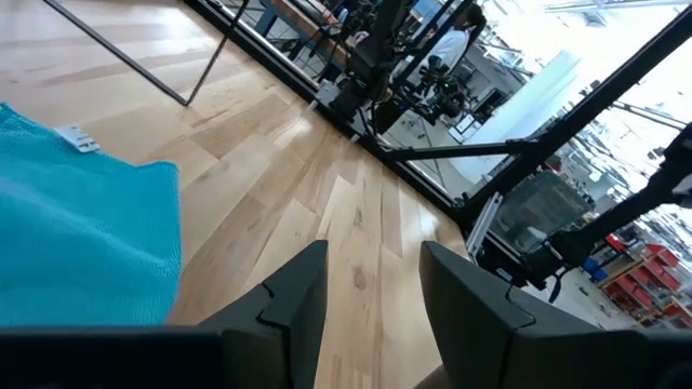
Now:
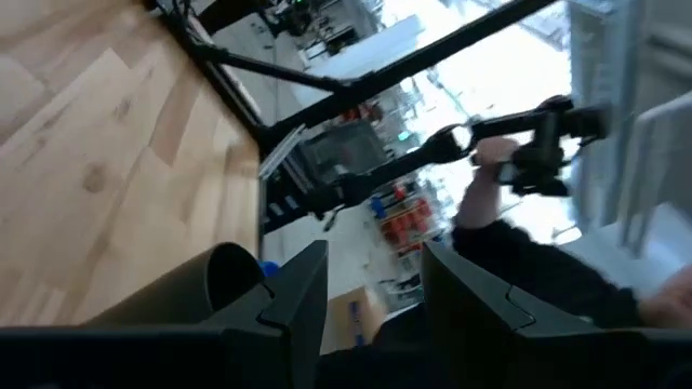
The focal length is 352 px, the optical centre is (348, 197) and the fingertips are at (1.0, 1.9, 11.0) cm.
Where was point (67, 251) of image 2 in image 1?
[361, 339]
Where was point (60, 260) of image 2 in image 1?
[359, 349]
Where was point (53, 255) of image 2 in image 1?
[354, 344]
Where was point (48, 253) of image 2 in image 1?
[351, 342]
